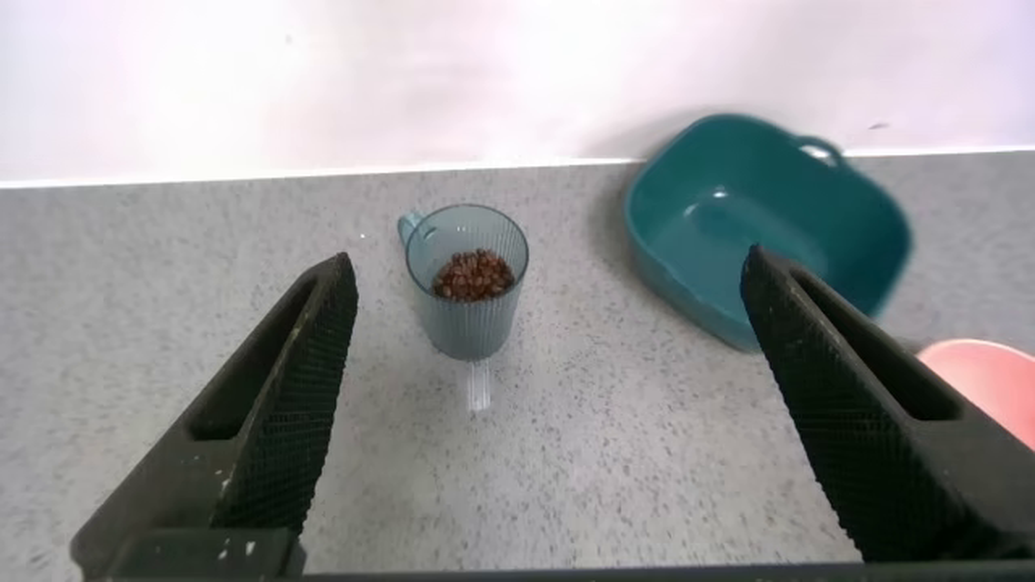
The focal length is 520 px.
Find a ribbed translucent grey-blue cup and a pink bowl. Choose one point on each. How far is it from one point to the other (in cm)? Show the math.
Ribbed translucent grey-blue cup: at (464, 227), depth ~ 39.5 cm
Pink bowl: at (987, 369), depth ~ 38.8 cm
Offset across the image ~ 40.7 cm
Depth offset = 39.5 - 38.8 = 0.7 cm
Straight-line distance = sqrt(offset across the image**2 + depth offset**2) = sqrt(40.7**2 + 0.7**2) = 40.7 cm
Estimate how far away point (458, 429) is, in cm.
40.3
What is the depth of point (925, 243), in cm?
52.2
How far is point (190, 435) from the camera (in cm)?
7.4
